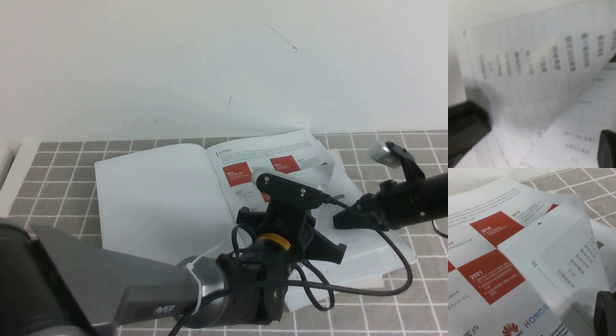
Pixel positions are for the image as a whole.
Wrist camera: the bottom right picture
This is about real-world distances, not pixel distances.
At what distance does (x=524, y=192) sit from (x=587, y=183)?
102 millimetres

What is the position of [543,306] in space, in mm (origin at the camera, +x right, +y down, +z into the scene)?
(9, 43, 168)

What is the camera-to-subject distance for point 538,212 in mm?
263

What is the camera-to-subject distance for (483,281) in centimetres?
17.8

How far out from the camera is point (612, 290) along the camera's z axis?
191mm

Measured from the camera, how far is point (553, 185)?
1.047 feet

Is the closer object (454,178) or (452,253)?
(452,253)

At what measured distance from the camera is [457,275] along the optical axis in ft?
0.595

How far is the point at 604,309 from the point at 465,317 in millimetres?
105

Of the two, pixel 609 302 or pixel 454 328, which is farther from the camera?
pixel 454 328

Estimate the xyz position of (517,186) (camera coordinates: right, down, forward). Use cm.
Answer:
(-2.0, -9.3, 30.3)

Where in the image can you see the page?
[567,262]

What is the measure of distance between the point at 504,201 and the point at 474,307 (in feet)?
0.512

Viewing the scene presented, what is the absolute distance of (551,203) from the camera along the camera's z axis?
10.95 inches

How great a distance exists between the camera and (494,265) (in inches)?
7.57

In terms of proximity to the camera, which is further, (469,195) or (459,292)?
(469,195)

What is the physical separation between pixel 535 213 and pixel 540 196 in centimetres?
4.3

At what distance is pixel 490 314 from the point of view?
15.9 centimetres
